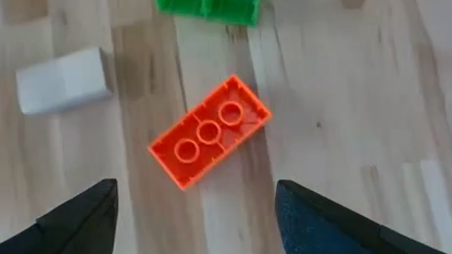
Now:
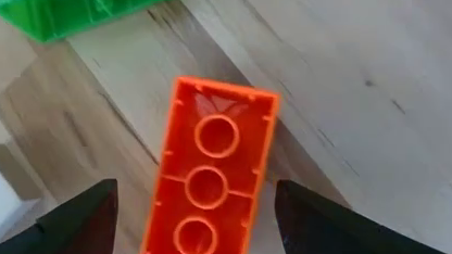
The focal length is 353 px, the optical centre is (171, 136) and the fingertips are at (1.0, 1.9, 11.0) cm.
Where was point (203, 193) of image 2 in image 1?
[204, 134]
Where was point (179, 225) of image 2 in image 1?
[183, 139]
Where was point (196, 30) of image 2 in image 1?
[245, 51]
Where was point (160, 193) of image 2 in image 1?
[185, 119]
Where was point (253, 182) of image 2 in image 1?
[230, 144]
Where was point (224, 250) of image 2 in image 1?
[195, 164]
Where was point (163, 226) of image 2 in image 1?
[175, 135]
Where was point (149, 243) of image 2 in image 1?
[163, 138]
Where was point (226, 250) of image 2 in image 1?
[196, 165]
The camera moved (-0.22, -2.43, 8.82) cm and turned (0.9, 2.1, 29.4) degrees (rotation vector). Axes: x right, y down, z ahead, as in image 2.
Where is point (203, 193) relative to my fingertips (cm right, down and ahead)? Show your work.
Match in image 1: (204, 134)
Lens distortion: small
Corrected for the turn = (204, 134) rotated by (-0.9, -2.1, -29.4) degrees = (188, 127)
Parallax in y = 127 - 193 = -66 px
Pixels from centre = 127 - 136 = -9 px
Depth = (focal length × move down - pixels from centre × move ahead) / parallax = (353 × (-2.43) - (-9) × 8.82) / (-66) = (-857.79 - (-79.38)) / (-66) = -778.41 / (-66) = 11.8 cm
Right of the camera = (x - centre x) × depth / focal length = (203 - 171) × 11.8 / 353 = 1.1 cm
Down from the camera = (y - centre y) × depth / focal length = (193 - 136) × 11.8 / 353 = 1.9 cm
From the fingertips = (right, down, depth) - fingertips = (1.1, 1.9, 11.8) - (1.0, 1.9, 11.0) = (0.1, 0.0, 0.8) cm
If I closed now, would that point be between the fingertips? maybe
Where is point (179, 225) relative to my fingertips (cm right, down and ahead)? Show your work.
Match in image 1: (183, 139)
Lens distortion: small
Corrected for the turn = (183, 139) rotated by (-0.9, -2.1, -29.4) degrees = (172, 141)
Parallax in y = 141 - 225 = -84 px
Pixels from centre = 141 - 136 = 5 px
Depth = (focal length × move down - pixels from centre × move ahead) / parallax = (353 × (-2.43) - 5 × 8.82) / (-84) = (-857.79 - 44.1) / (-84) = -901.89 / (-84) = 10.7 cm
Right of the camera = (x - centre x) × depth / focal length = (179 - 171) × 10.7 / 353 = 0.2 cm
Down from the camera = (y - centre y) × depth / focal length = (225 - 136) × 10.7 / 353 = 2.7 cm
From the fingertips = (right, down, depth) - fingertips = (0.2, 2.7, 10.7) - (1.0, 1.9, 11.0) = (-0.8, 0.8, -0.3) cm
If I closed now, would that point be between the fingertips? yes
